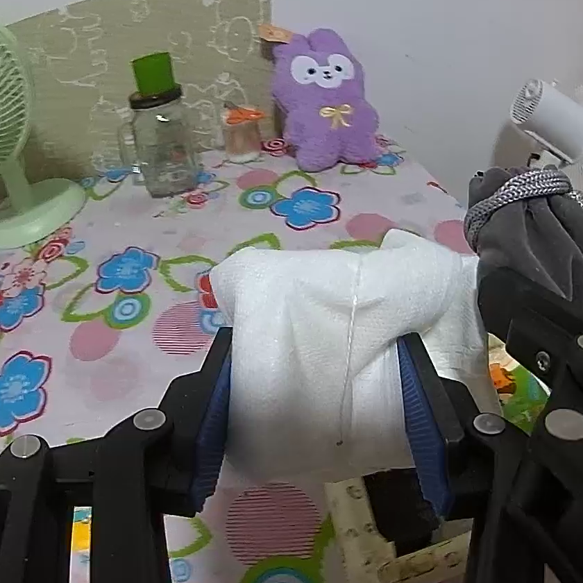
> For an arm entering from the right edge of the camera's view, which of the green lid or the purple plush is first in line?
the purple plush
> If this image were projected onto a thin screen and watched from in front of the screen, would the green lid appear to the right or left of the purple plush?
left
